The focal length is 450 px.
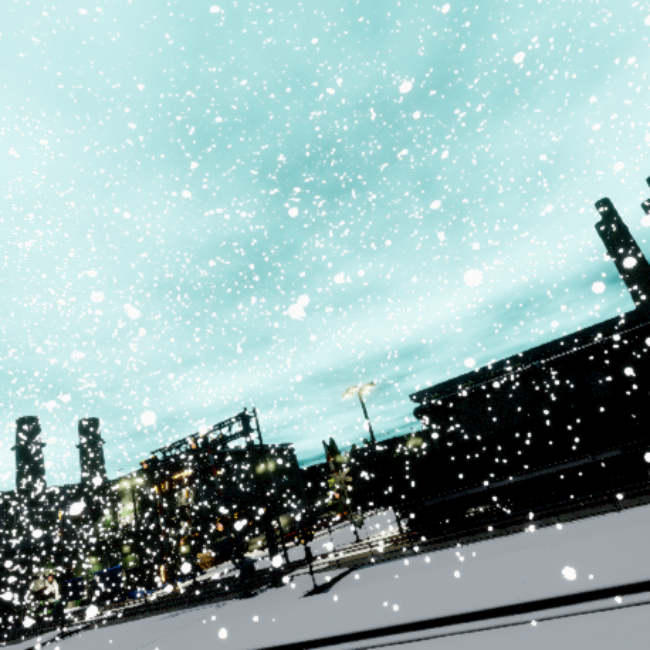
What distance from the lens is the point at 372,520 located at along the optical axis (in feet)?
188

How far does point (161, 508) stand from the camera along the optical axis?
39.5 m

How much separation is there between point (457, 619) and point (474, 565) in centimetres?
468

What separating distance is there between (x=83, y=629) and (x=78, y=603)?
108 ft

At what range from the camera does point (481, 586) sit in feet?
36.9

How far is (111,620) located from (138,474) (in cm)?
3665

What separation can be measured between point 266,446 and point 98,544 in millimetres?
27035

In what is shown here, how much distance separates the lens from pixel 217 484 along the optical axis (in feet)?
76.7

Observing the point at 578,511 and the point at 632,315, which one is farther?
the point at 632,315

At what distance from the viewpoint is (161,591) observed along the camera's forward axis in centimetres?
3944

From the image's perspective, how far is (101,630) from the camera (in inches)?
1048

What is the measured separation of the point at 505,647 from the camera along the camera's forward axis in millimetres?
7928

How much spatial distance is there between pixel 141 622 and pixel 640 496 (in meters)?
26.1

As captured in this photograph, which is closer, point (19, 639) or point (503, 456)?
point (503, 456)

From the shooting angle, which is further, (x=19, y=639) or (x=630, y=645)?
(x=19, y=639)

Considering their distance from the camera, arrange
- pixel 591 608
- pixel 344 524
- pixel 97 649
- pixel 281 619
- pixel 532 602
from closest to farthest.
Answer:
pixel 591 608 < pixel 532 602 < pixel 281 619 < pixel 97 649 < pixel 344 524

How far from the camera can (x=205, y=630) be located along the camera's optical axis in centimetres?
1602

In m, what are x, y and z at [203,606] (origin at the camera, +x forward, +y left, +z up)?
(24.26, 6.62, -15.48)

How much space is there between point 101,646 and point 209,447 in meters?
10.1

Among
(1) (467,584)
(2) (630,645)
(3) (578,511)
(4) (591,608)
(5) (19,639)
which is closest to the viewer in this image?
(2) (630,645)

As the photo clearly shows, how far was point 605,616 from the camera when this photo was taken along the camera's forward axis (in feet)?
26.4

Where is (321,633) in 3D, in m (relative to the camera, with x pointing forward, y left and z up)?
(11.14, 0.09, -7.82)

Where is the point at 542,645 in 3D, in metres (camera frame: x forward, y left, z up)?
(7.62, -3.76, -5.56)
